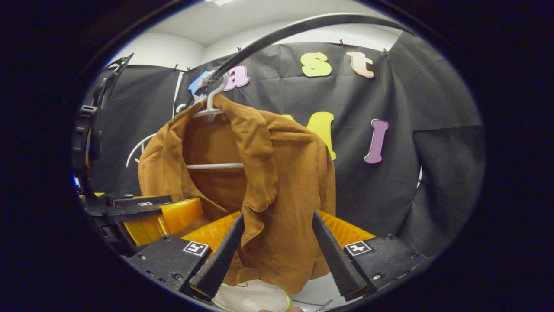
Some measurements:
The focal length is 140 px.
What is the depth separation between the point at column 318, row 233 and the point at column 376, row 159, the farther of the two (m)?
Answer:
Roughly 0.521 metres
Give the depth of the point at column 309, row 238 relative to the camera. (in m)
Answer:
Roughly 0.187 metres
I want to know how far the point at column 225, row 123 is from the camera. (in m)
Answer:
Roughly 0.199 metres
